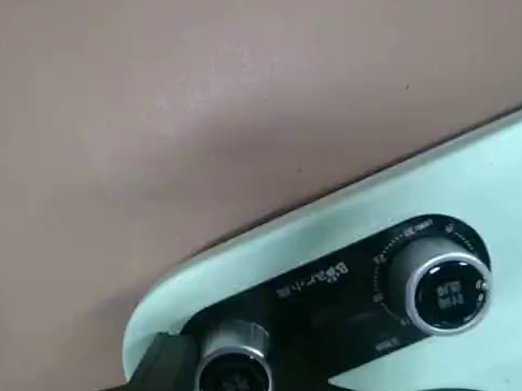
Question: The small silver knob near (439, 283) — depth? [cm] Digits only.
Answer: 14.8

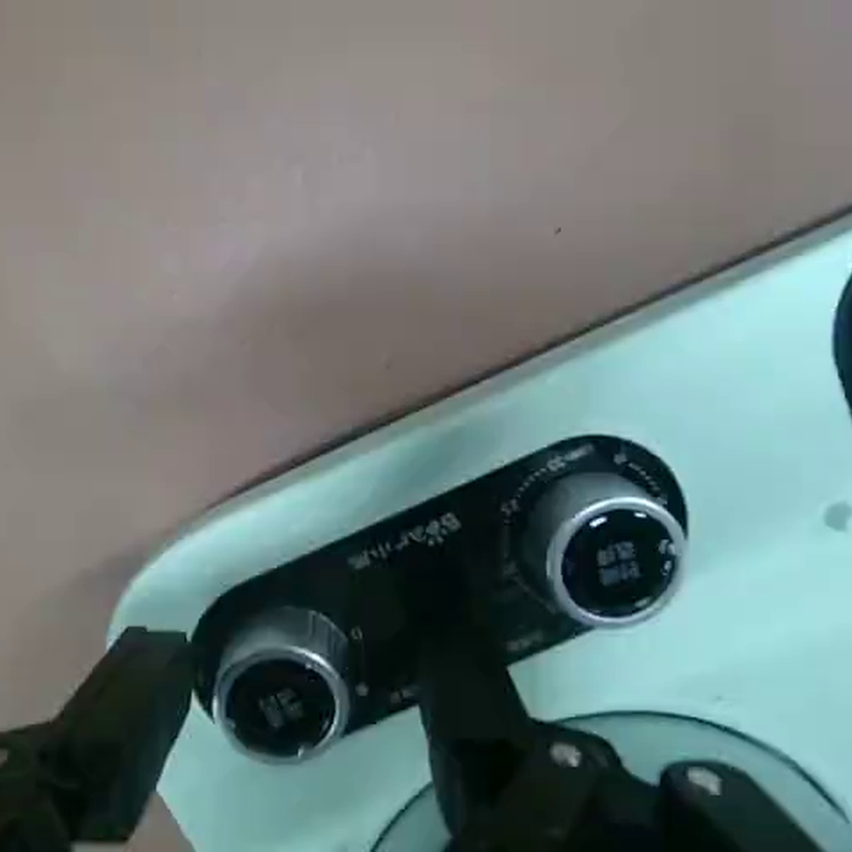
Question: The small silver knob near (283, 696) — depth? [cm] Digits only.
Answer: 16.2

